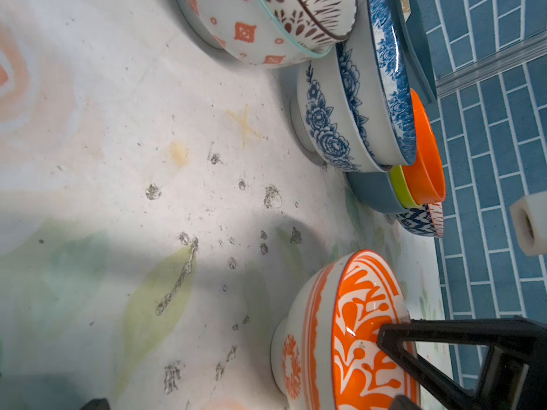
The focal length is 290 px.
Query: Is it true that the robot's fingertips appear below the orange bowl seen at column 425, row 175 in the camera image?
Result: Yes
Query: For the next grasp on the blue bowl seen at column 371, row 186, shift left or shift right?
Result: Right
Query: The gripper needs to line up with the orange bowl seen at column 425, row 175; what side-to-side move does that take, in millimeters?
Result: 162 millimeters to the right
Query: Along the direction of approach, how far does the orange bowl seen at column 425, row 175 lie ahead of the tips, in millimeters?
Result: 193 millimeters
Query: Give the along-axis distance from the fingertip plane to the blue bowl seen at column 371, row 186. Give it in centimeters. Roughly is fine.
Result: 22 centimeters
